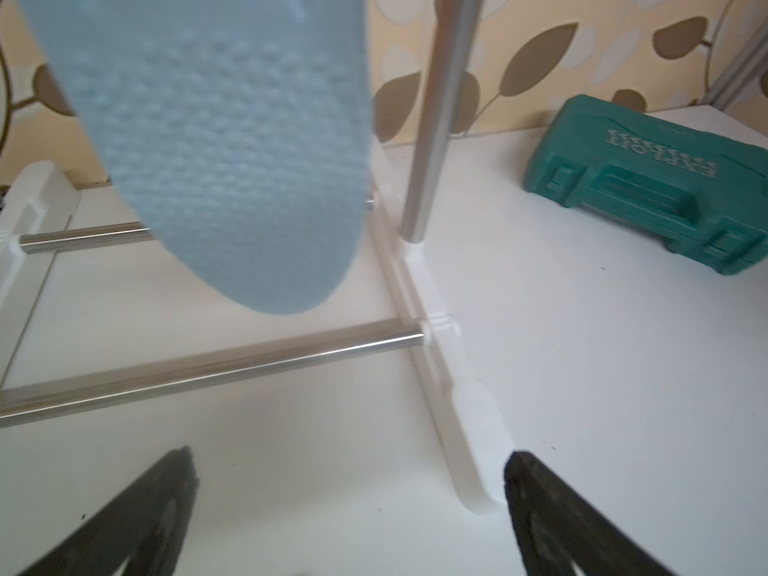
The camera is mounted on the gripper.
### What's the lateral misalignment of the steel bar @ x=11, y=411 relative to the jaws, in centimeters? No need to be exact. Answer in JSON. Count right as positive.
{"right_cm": -24}

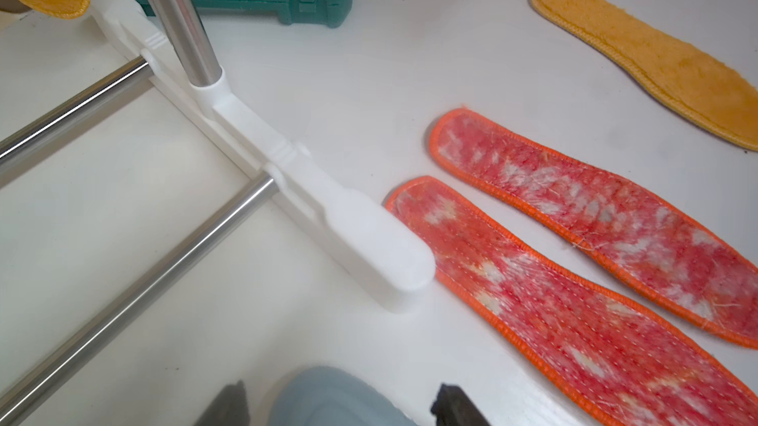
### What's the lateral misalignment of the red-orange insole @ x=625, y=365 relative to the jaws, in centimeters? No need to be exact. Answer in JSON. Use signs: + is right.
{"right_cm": 17}

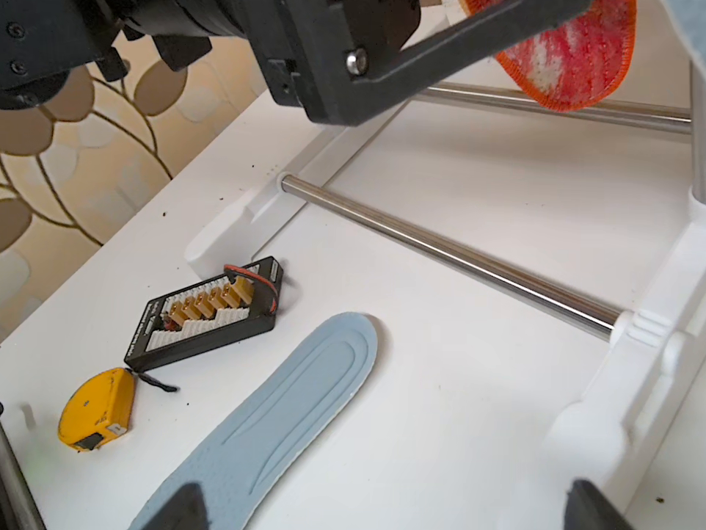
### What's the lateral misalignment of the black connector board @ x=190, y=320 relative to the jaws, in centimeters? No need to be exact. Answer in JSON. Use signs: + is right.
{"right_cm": -17}

